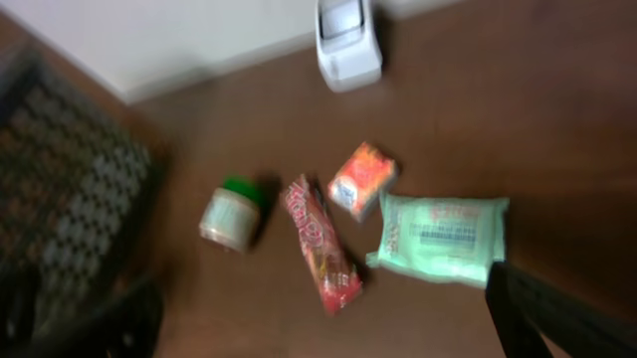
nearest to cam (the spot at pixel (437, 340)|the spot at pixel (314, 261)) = spot at pixel (437, 340)
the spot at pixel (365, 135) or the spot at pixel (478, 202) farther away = spot at pixel (365, 135)
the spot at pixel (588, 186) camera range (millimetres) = 287
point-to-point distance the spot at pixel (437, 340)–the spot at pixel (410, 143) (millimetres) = 220
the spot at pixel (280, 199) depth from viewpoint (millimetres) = 456
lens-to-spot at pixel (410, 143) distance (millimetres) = 400
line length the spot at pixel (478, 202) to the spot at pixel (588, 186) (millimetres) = 93
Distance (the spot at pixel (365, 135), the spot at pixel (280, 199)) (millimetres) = 148
